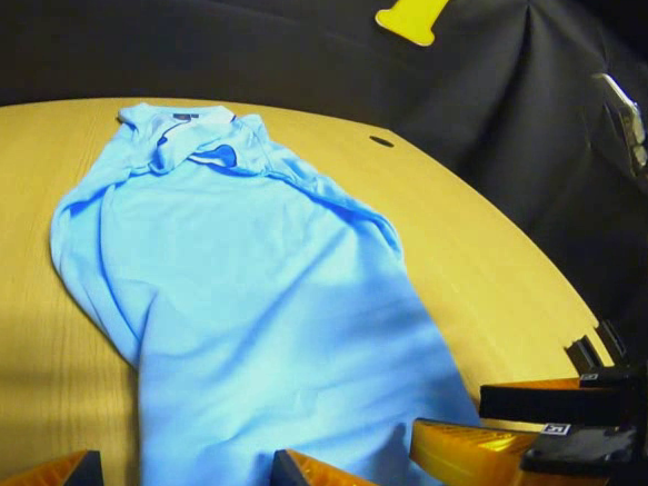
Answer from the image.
distance camera pixel (x=76, y=76)
(Unit: centimetres) A rough figure will do.
45 cm

Between the shirt at (x=249, y=326) and pixel (x=482, y=206), what's the distance, in centimetres? A rough figure will do.
58 cm

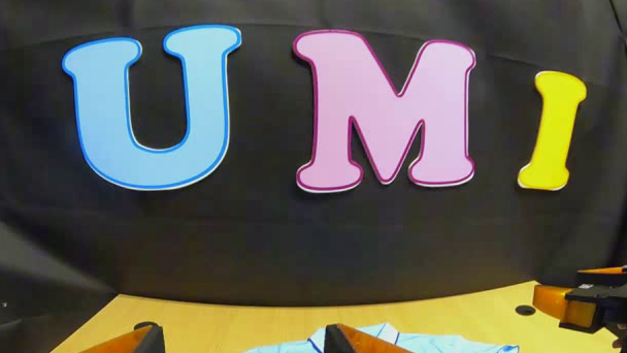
distance camera pixel (x=368, y=188)
(Unit: centimetres) A rough figure will do.
59 cm

Between pixel (x=188, y=234) and the wooden table at (x=206, y=330), what's the distance, in centimetres? A rough figure will do.
22 cm

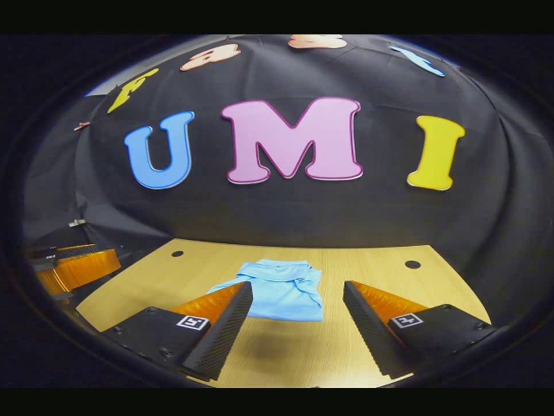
distance camera the shirt at (x=283, y=292)
(Unit: centimetres) A rough figure will do.
44 cm

Between pixel (x=230, y=250) and the shirt at (x=283, y=292), what's the distance, in centimetres? A rough figure will do.
33 cm

